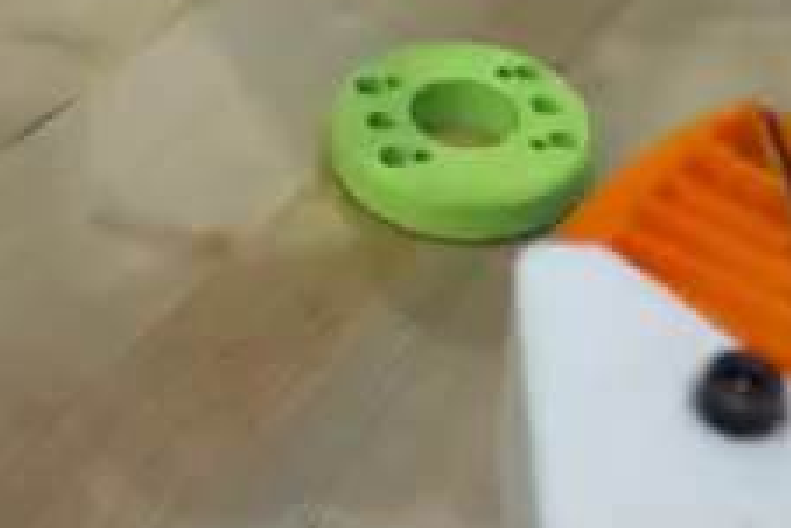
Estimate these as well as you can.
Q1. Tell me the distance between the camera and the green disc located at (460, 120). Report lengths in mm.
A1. 449

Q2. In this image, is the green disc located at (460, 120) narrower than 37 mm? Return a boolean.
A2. false

